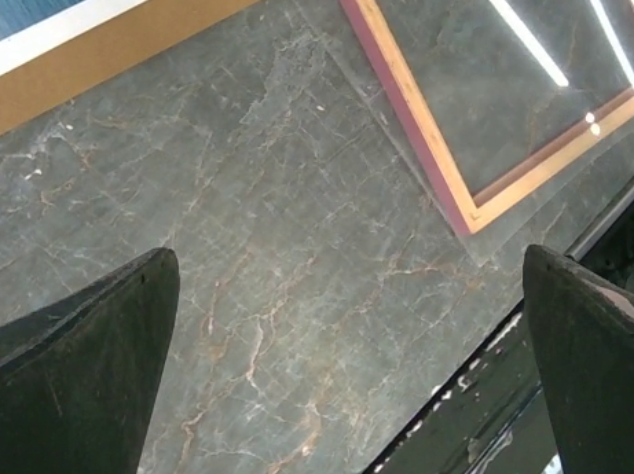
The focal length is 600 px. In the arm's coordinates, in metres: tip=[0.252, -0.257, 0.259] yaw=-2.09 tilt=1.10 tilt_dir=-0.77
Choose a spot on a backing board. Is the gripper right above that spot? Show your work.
Backing board: pixel (39, 87)
Spot straight below the gripper: (177, 273)
Offset right in the picture ≈ -0.084 m
Offset up in the picture ≈ 0.107 m
Picture right, in the arm's axes = (cos(yaw), sin(yaw)) = (cos(-2.09), sin(-2.09)) = (-0.496, -0.868)
Picture up, in the arm's axes = (-sin(yaw), cos(yaw)) = (0.868, -0.496)
Move = offset right × picture right + offset up × picture up = -0.084 × (-0.496, -0.868) + 0.107 × (0.868, -0.496) = (0.135, 0.020) m
Target = tip + move = (0.252, -0.257) + (0.135, 0.020) = (0.387, -0.237) m
Distance to move = √(0.135² + 0.020²) = 0.136 m
Lined up (within 0.02 m)? 0.136 ≥ 0.02, so no
